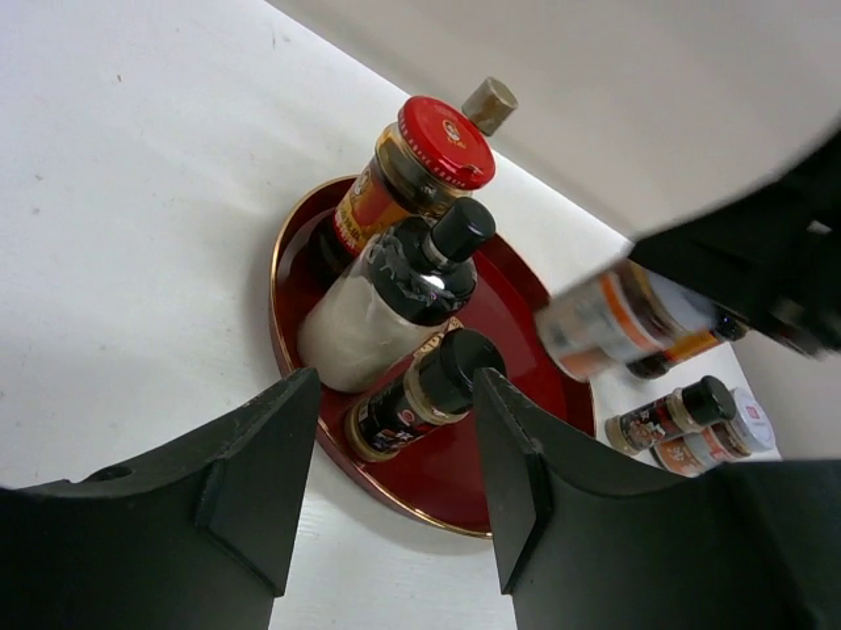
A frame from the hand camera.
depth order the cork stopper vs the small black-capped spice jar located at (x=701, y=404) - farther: The small black-capped spice jar
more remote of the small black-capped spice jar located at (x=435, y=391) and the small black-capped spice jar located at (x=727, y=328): The small black-capped spice jar located at (x=727, y=328)
